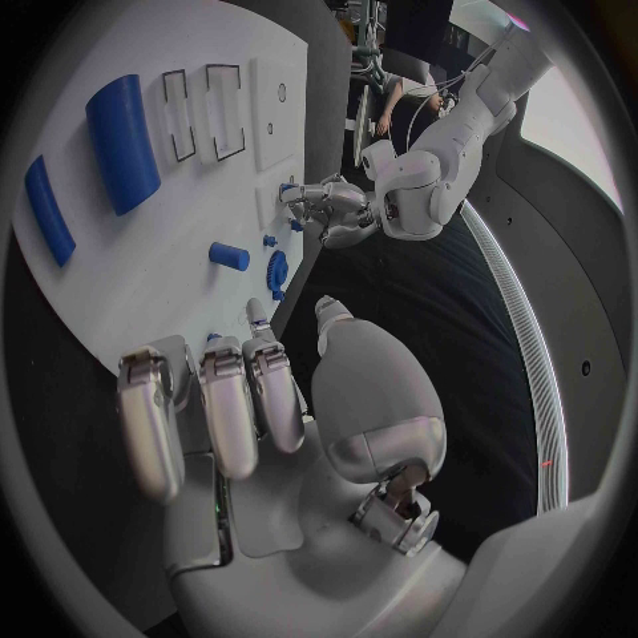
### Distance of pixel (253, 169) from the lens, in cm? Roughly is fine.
18

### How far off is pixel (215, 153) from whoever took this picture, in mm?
110

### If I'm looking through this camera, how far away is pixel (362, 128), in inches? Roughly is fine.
48

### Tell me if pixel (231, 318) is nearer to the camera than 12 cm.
no

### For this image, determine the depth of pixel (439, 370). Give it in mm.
821

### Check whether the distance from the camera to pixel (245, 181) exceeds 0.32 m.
no

